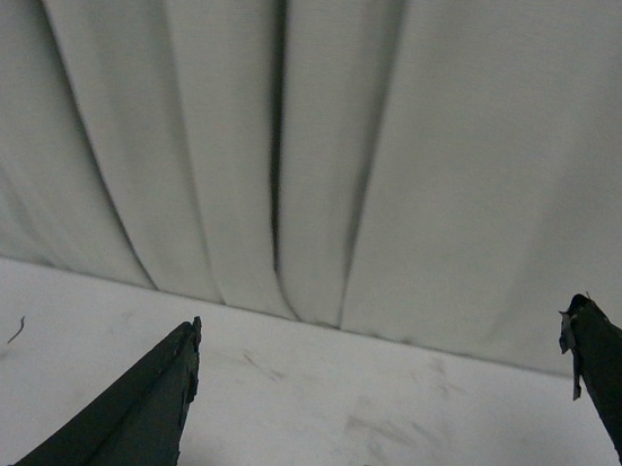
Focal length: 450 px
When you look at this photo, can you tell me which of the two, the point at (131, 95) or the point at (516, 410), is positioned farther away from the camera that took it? point at (516, 410)
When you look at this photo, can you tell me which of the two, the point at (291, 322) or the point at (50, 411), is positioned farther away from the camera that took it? point at (291, 322)
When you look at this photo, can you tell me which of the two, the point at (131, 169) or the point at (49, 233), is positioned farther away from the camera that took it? point at (49, 233)
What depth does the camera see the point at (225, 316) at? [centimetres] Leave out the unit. 50.0
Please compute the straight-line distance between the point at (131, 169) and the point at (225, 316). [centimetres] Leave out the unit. 19.8
